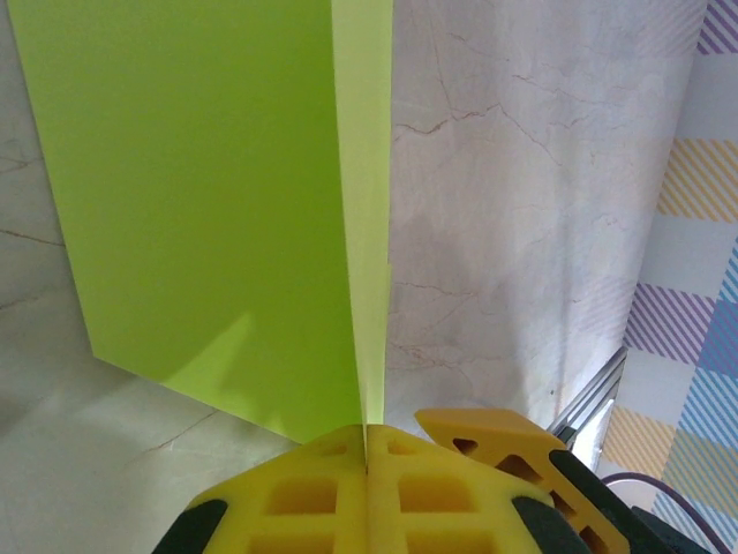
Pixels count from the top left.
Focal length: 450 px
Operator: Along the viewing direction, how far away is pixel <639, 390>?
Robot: 60.1 cm.
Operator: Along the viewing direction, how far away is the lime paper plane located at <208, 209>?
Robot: 7.7 cm.
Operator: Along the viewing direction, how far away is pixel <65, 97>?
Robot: 7.3 cm.
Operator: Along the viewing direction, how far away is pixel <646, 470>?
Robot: 61.7 cm.
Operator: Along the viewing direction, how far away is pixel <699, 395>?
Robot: 55.6 cm.
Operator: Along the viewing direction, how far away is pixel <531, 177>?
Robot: 23.2 cm.
